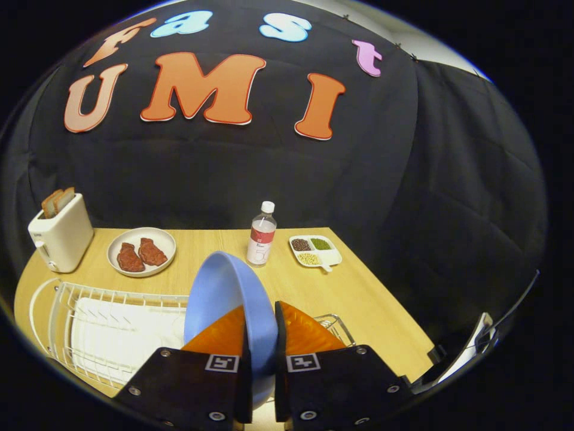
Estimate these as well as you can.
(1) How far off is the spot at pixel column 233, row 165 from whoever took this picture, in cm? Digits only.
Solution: 58.8
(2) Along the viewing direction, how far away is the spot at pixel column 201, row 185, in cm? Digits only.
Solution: 58.3
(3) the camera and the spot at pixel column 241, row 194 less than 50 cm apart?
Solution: No.
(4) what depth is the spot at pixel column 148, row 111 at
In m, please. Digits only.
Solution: 0.391
